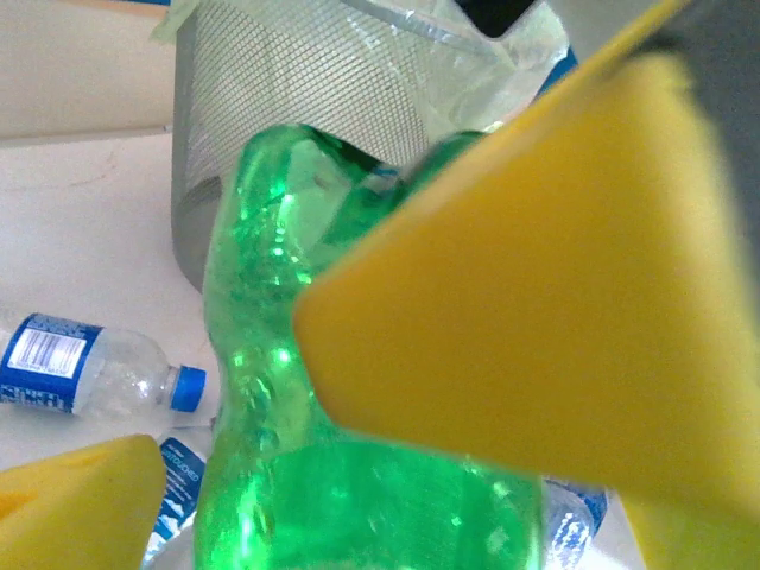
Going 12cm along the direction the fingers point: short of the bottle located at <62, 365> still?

yes

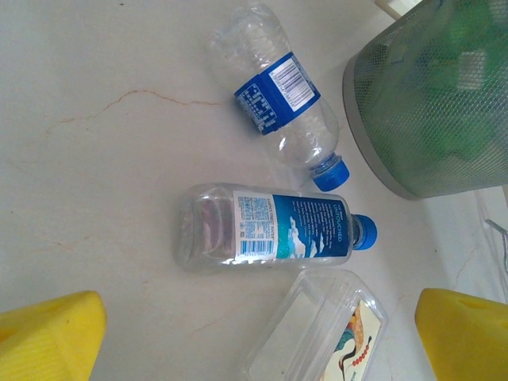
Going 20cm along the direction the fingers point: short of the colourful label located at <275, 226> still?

no

